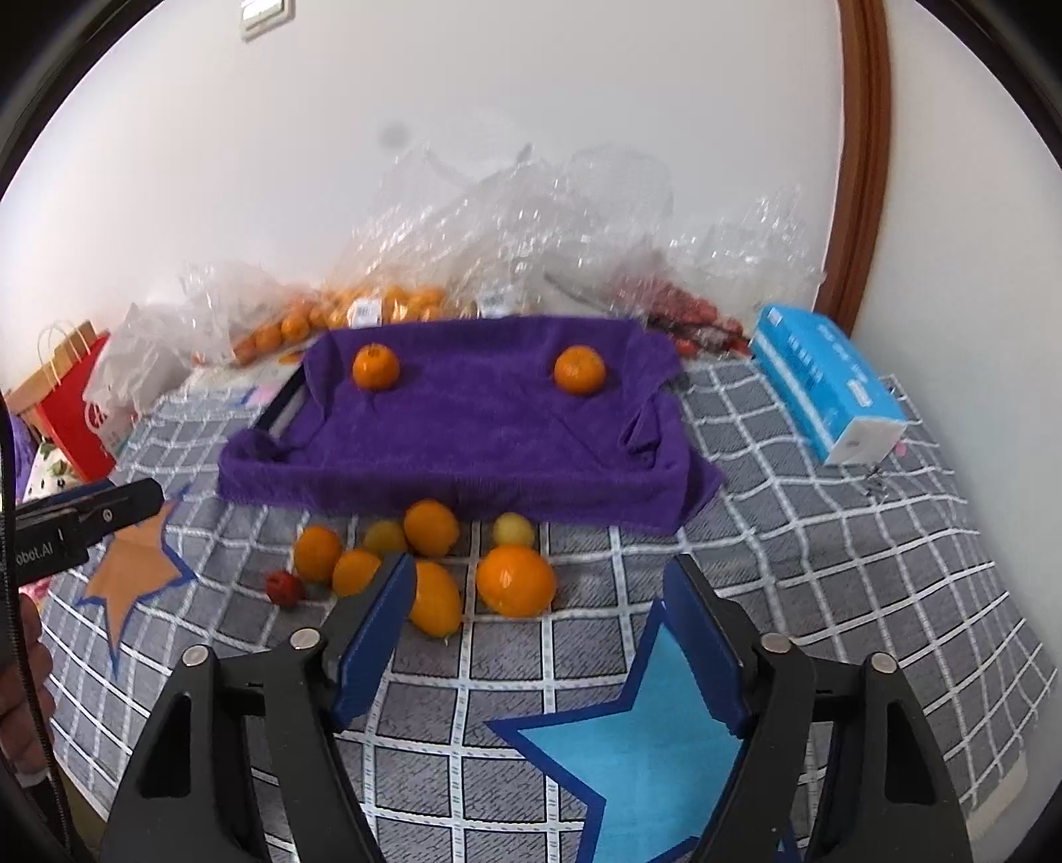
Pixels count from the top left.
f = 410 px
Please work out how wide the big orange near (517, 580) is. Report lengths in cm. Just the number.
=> 4.1
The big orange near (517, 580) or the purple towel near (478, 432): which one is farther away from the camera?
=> purple towel
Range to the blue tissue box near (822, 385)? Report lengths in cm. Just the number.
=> 25.9
